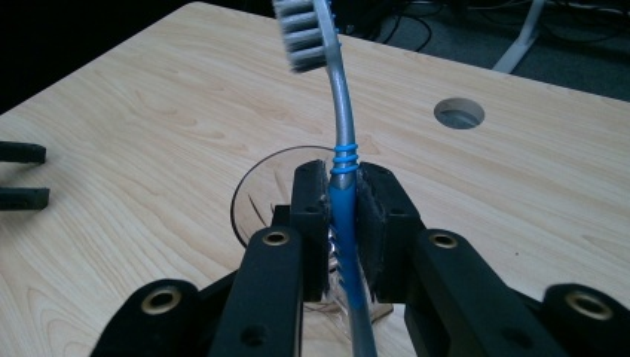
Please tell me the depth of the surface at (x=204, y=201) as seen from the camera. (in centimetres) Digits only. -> 31.3
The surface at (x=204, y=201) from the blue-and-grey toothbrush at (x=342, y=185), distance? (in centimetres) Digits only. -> 24.7
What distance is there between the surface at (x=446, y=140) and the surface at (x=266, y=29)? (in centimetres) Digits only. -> 34.5
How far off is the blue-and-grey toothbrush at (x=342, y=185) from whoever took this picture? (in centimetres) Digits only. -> 9.5
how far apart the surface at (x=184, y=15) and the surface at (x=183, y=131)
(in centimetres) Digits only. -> 32.5
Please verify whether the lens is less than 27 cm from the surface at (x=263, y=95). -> No
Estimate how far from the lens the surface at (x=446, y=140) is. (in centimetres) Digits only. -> 31.6
